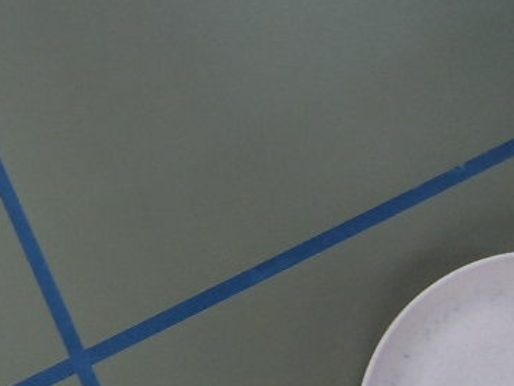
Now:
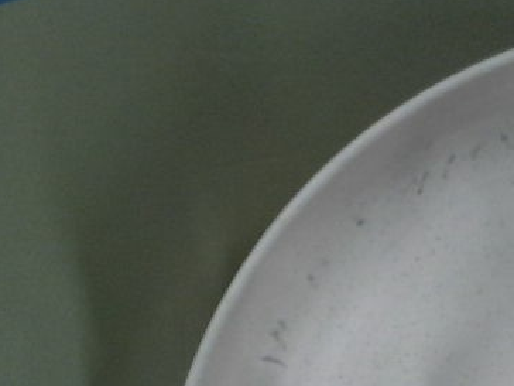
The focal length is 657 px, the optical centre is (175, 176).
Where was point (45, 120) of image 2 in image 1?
[296, 322]
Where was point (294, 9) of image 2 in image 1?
[387, 256]
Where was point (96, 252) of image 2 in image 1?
[329, 374]
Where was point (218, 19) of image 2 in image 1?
[356, 266]
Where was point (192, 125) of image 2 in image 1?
[357, 312]
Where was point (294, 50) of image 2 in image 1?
[391, 273]
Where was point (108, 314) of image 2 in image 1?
out of view
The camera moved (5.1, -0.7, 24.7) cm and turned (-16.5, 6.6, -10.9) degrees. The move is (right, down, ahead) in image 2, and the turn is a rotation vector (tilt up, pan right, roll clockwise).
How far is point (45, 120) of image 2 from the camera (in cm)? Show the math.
Same point in image 1: (296, 322)
Lens distortion: small
With the camera's turn undone = (296, 322) rotated by (16.5, -6.6, 10.9) degrees = (206, 143)
Disparity in x = 206 − 45 = 161 px
Pixels from centre = 206 − 175 = 31 px
Depth = (focal length × move right − pixels from centre × move ahead) ÷ disparity = (657 × 5.1 − 31 × 24.7) ÷ 161 = (3350.7 − 765.7) ÷ 161 = 2585 ÷ 161 = 16.1 cm
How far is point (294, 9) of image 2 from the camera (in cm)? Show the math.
Same point in image 1: (387, 256)
Lens distortion: small
With the camera's turn undone = (387, 256) rotated by (16.5, -6.6, 10.9) degrees = (305, 97)
Disparity in y = 97 − 9 = 88 px
Pixels from centre = 97 − 176 = -79 px
Depth = (focal length × move down − pixels from centre × move ahead) ÷ disparity = (657 × (-0.7) − (-79) × 24.7) ÷ 88 = (-459.9 − (-1951.3)) ÷ 88 = 1491.4 ÷ 88 = 16.9 cm
